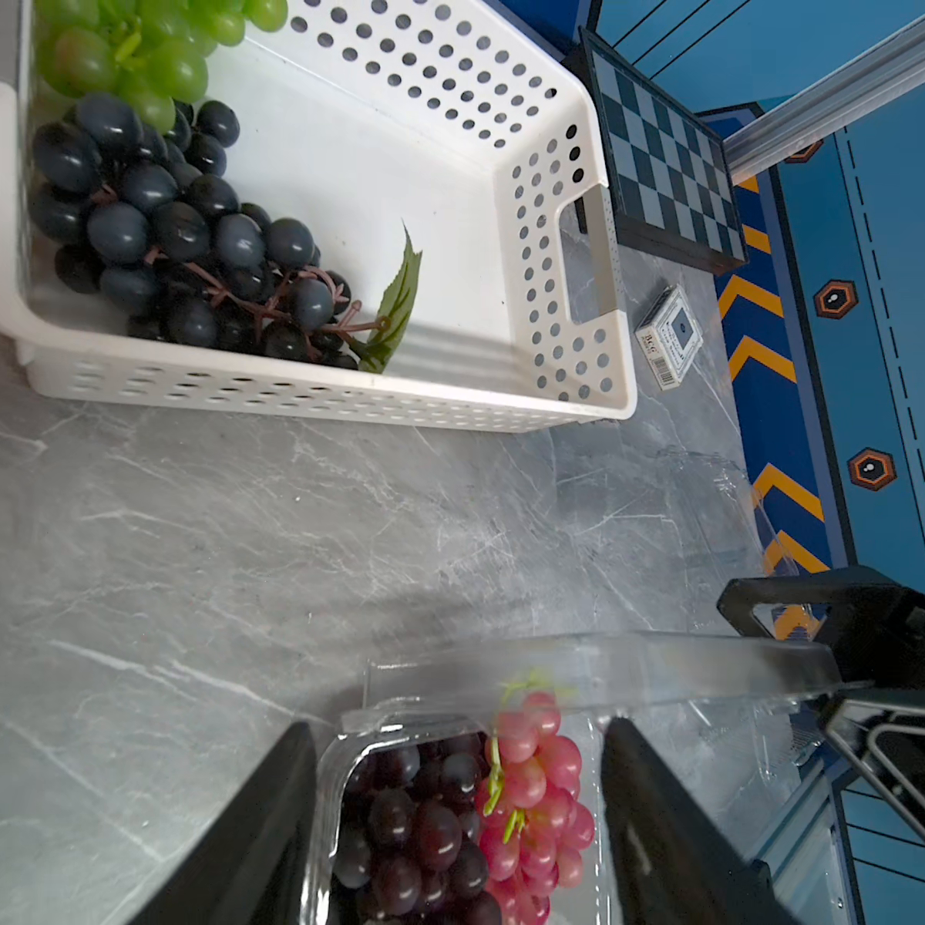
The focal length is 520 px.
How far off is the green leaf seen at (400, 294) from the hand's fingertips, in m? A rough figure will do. About 0.19 metres
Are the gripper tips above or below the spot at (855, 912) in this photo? Above
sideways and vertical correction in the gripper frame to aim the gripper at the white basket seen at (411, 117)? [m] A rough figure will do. Left by 0.03 metres / up by 0.12 metres
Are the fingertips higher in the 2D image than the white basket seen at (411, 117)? No
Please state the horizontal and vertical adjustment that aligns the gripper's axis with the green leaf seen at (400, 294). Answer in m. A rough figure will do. Left by 0.03 metres / up by 0.04 metres
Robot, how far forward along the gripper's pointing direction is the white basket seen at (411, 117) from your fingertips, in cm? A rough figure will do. About 33 centimetres
